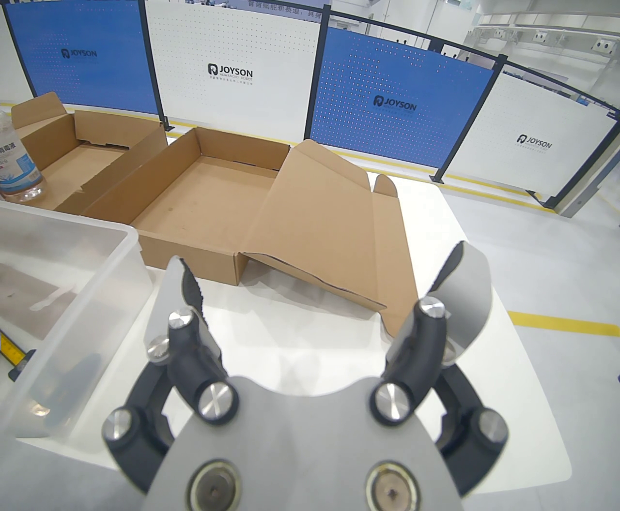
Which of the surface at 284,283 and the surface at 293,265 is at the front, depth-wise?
The surface at 293,265.
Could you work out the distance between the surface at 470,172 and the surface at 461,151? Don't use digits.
Twenty-eight centimetres.
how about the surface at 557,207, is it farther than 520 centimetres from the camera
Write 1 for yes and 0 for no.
0
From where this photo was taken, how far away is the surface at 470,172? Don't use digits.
Two hundred forty centimetres.
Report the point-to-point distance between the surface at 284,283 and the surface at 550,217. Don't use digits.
Three hundred twenty-two centimetres.
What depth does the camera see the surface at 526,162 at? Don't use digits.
Two hundred twenty-three centimetres.
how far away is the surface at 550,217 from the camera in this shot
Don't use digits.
Two hundred twenty-eight centimetres.
